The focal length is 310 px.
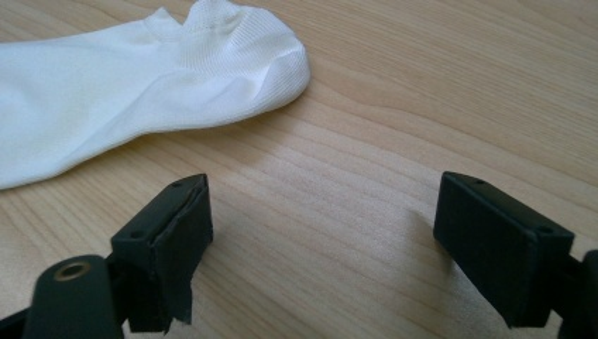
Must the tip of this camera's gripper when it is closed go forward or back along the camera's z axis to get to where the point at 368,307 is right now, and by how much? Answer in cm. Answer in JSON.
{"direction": "back", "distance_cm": 1.9}

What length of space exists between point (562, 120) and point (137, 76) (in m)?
0.185

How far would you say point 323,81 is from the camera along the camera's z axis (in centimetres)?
13.8

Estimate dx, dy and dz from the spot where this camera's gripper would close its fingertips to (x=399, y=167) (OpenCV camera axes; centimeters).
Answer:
(3.0, -0.7, 0.4)

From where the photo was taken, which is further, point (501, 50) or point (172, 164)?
point (501, 50)

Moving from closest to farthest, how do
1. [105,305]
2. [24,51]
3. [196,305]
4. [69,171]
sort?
[105,305] → [196,305] → [69,171] → [24,51]

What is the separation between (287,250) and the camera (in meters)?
0.102

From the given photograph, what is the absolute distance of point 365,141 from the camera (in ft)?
0.401

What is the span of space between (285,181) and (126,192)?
58 mm

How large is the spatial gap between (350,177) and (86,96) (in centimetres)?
11.9

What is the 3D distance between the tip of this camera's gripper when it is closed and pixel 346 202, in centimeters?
1.0

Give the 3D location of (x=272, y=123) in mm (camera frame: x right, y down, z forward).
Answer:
(-11, -19, 127)

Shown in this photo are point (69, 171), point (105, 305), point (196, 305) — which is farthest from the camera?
point (69, 171)

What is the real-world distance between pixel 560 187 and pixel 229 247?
12.2 cm

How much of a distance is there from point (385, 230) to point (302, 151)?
43 millimetres

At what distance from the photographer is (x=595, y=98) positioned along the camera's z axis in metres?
0.133

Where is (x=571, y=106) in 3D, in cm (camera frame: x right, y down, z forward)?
(11.7, -2.7, 13.1)

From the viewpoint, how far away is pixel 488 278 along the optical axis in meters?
0.070

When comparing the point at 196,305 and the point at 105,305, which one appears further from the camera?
the point at 196,305

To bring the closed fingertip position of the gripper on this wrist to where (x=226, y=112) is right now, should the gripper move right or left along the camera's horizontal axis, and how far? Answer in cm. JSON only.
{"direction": "left", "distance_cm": 3.7}

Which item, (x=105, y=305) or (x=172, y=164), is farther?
(x=172, y=164)

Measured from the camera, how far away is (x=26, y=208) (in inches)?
4.27

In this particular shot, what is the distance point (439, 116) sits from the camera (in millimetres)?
128

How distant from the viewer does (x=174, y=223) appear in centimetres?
6.6

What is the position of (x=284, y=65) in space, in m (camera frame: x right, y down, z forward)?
(-0.006, -0.044, 0.131)

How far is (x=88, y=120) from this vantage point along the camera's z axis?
127 mm

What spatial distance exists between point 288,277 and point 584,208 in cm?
10.8
